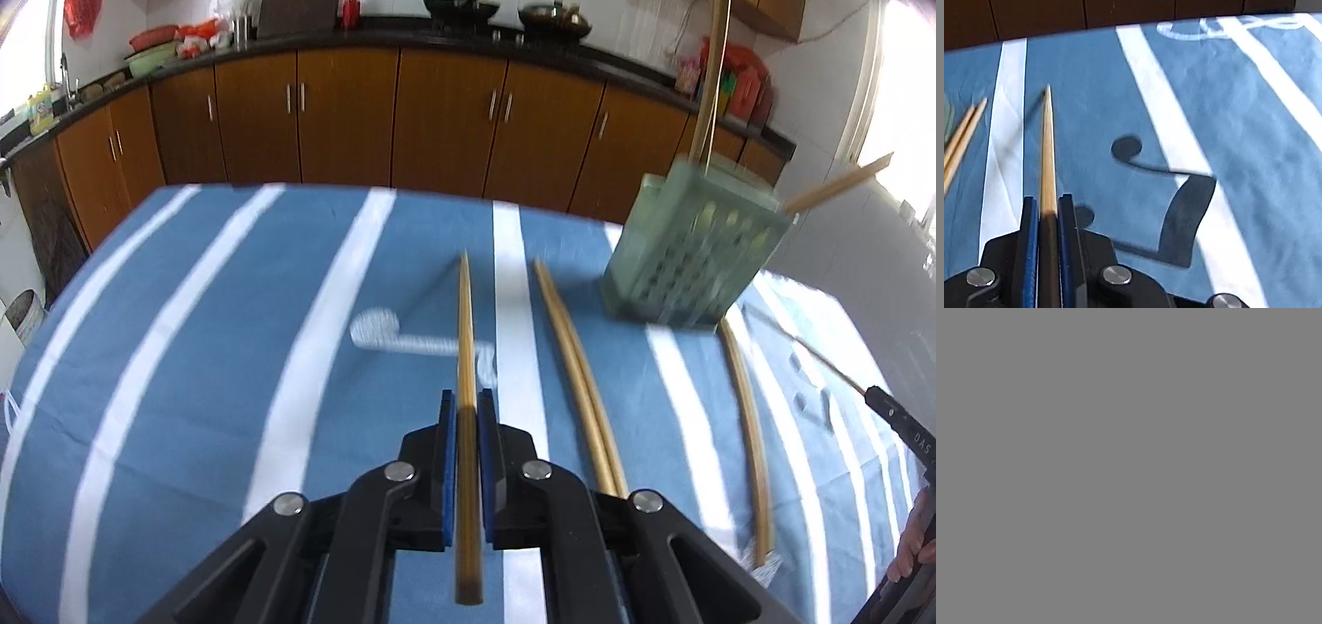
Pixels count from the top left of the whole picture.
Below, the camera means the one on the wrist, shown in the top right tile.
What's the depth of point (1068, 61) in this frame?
~13.6 inches

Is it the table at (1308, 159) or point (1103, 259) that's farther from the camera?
the table at (1308, 159)

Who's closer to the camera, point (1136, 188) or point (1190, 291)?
point (1190, 291)

